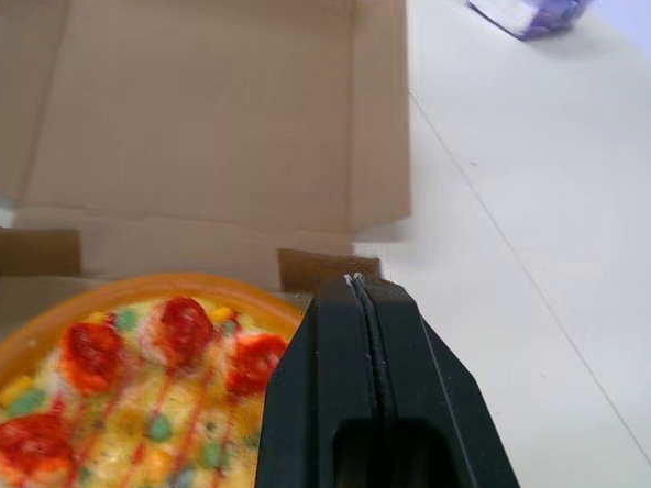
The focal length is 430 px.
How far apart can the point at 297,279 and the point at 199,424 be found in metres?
0.088

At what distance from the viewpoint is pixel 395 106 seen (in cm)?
29.5

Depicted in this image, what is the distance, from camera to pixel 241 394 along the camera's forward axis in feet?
0.593

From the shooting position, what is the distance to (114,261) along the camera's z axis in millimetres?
230

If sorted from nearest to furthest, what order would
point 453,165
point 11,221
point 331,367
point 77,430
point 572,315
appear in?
1. point 331,367
2. point 77,430
3. point 11,221
4. point 572,315
5. point 453,165

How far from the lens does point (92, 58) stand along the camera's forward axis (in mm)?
276

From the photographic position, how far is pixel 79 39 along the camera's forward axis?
277 millimetres

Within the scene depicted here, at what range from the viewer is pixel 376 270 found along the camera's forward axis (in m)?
0.238

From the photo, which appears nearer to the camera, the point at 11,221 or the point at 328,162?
the point at 11,221

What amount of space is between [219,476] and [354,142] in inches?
8.37

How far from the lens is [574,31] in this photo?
0.584 meters

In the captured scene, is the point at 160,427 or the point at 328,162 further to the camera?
the point at 328,162

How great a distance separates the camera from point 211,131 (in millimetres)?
278

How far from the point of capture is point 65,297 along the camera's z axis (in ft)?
0.704

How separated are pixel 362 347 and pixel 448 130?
349 millimetres

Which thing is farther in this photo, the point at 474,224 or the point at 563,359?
the point at 474,224

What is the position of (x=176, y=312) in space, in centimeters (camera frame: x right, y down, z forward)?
(-6.7, 3.1, 19.1)

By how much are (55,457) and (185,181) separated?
160mm

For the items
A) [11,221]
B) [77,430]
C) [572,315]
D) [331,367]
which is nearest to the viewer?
[331,367]

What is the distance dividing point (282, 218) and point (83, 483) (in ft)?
0.536

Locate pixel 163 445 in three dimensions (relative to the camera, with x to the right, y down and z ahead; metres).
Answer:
(-0.063, 0.079, 0.166)

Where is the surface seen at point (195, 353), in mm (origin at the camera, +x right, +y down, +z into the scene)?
(-57, 48, 186)

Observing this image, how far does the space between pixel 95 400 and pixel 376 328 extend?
5.92 inches
